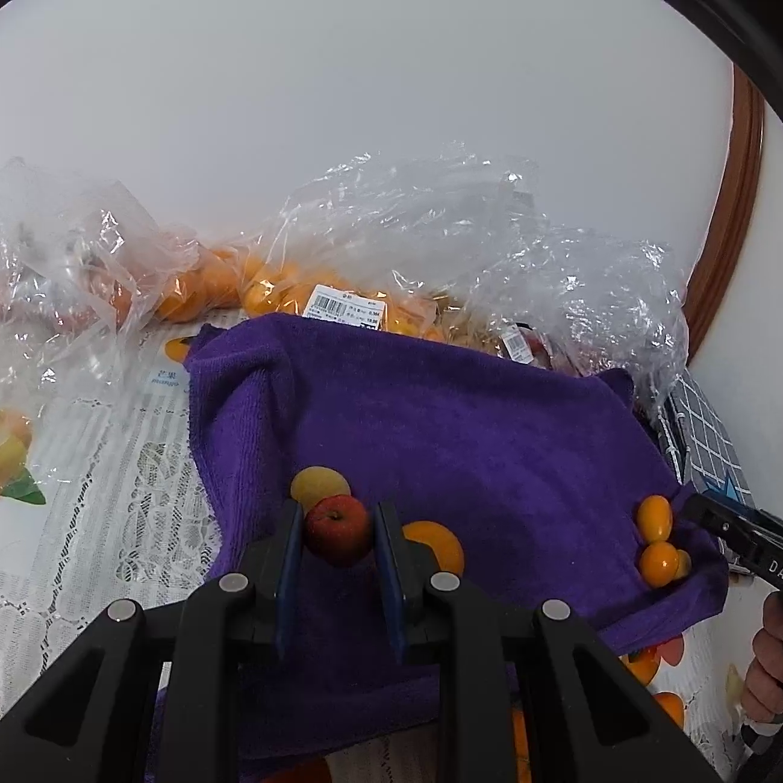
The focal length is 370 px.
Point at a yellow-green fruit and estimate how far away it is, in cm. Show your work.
Location: (318, 486)
Opposite edges: (291, 497), (341, 475)
Apparent size = √((341 − 291)² + (497 − 475)²) = 55 px
True size ≈ 2.2 cm
Distance = focal length × true size ÷ apparent size = 370 × 2.2 ÷ 55 = 14.8 cm
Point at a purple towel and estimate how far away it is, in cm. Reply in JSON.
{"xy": [452, 439], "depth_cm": 22.4}
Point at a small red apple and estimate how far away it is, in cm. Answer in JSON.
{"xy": [337, 529], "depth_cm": 10.9}
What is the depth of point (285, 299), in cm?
27.3
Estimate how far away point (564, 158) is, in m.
0.291
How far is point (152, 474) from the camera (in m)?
0.156
